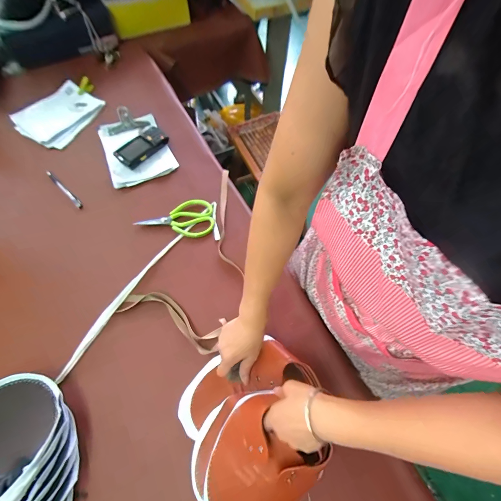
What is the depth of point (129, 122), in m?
0.754
